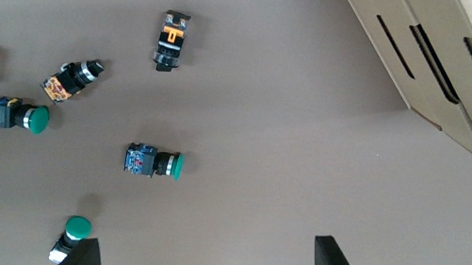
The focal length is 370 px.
vertical offset of the cardboard box at (457, 6) from the tool axis in the gripper's frame? A rough figure will do. Don't use digits.
One hundred eighteen millimetres up
How far away does the cardboard box at (457, 6) sit from the point where this was shot? A rough figure will do. Don't use digits.
Two hundred thirty-six millimetres
gripper has to go left to reach the cardboard box at (457, 6)? Answer yes or no.
No
